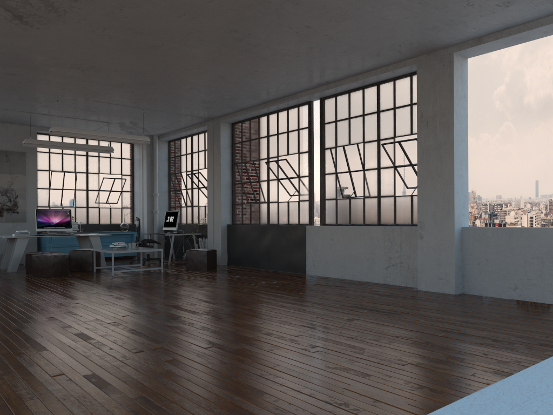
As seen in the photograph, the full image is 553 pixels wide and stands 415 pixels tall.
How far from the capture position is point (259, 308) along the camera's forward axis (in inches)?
210

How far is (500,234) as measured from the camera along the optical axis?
599 cm

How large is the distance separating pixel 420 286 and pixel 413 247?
1.95 feet

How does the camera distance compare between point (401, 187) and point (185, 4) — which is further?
point (401, 187)

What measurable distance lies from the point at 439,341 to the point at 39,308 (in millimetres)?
4305

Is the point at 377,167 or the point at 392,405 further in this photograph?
the point at 377,167

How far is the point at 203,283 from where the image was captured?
7470 mm

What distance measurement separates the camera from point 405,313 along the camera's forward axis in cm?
506

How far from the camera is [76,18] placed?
5.36 meters

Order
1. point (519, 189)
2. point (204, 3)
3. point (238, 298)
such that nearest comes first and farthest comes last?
point (204, 3) → point (238, 298) → point (519, 189)

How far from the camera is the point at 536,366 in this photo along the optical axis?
32 centimetres

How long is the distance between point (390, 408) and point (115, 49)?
18.8 ft

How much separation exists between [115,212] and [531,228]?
409 inches

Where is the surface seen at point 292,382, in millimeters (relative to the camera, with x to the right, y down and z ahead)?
(100, 983, 2917)

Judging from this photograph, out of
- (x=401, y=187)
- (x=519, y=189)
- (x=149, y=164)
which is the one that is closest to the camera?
(x=149, y=164)

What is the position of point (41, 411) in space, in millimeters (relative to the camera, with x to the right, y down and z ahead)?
(-1221, 991, 2490)

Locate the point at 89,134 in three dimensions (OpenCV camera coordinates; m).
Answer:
(-3.49, -1.61, 8.95)

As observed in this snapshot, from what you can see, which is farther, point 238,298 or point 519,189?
point 519,189

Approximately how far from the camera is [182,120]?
1088cm

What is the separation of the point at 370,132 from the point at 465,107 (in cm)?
165

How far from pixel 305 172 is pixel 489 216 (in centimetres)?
2880

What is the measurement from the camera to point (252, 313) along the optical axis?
5107 millimetres

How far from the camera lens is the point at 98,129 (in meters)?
11.8
